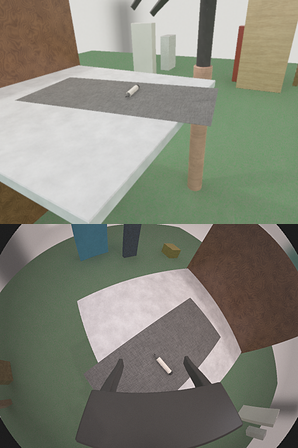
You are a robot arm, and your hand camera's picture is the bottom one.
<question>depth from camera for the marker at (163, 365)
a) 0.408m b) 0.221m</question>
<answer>a</answer>
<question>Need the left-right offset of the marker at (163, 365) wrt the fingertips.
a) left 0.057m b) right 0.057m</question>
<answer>b</answer>
